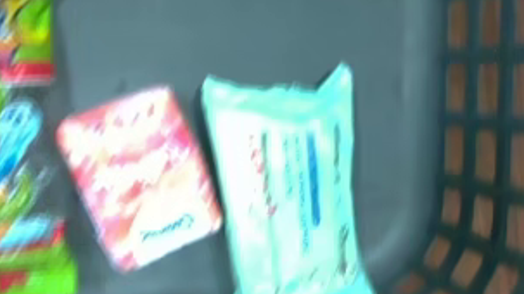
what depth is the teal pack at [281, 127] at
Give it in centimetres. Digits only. 27.6
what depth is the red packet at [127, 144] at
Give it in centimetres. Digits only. 25.3
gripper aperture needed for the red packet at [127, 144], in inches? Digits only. 2.2
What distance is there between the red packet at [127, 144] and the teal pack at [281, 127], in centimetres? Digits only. 7.3
